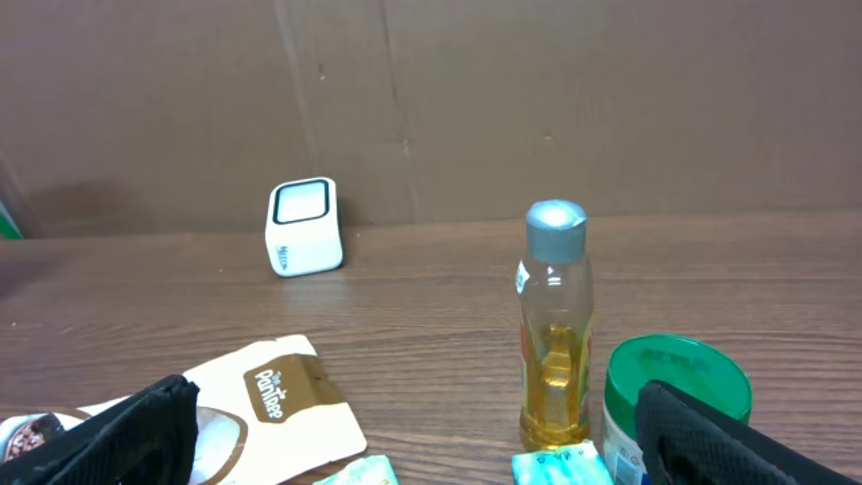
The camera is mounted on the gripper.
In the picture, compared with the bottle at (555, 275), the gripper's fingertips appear lower.
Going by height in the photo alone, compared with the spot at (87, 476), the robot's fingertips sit higher.
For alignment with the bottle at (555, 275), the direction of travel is right.
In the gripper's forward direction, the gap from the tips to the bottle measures 5 inches.
